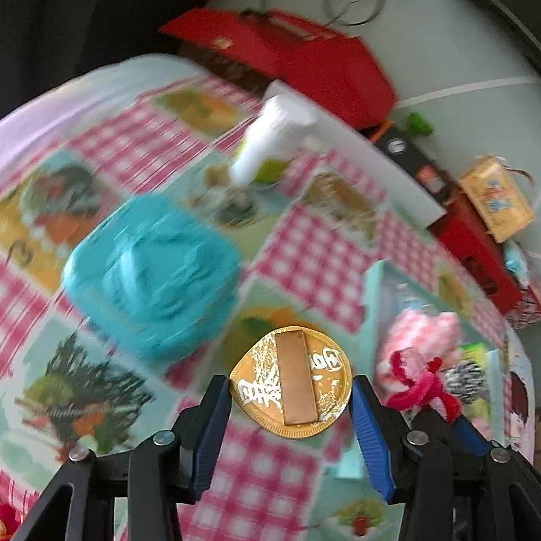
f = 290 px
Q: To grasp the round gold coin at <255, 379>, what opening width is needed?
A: Something like 4.7 centimeters.
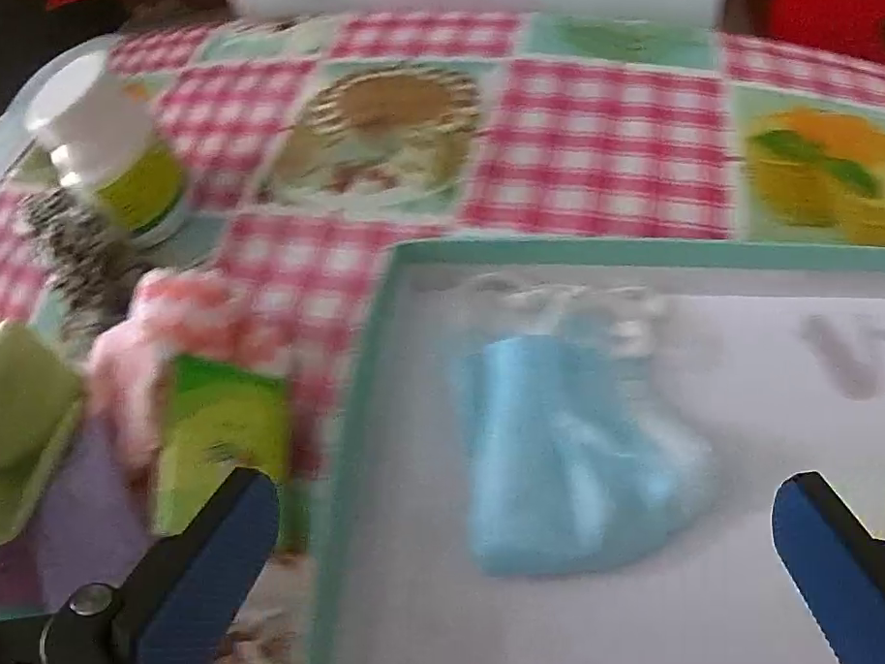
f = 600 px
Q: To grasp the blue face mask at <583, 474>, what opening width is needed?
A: Something like 7.1 centimeters.
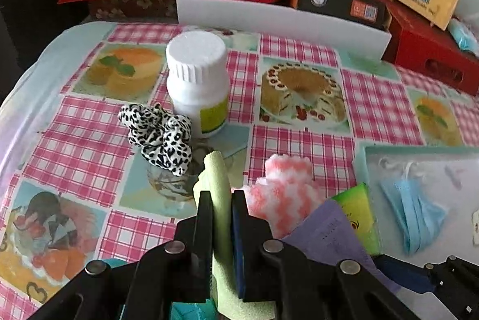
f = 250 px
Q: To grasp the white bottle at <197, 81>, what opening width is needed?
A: Something like 5.5 centimeters.
